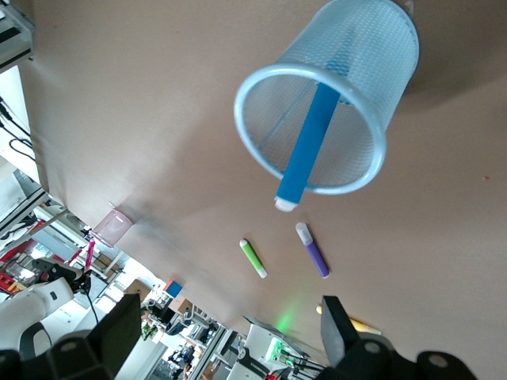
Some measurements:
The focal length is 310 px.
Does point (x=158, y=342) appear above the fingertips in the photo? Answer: no
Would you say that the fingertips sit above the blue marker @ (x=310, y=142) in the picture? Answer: no
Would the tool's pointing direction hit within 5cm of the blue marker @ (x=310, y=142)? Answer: no
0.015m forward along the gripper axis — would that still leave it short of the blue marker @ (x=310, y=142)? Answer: yes
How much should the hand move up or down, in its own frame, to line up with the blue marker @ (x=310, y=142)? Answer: 8.6cm up
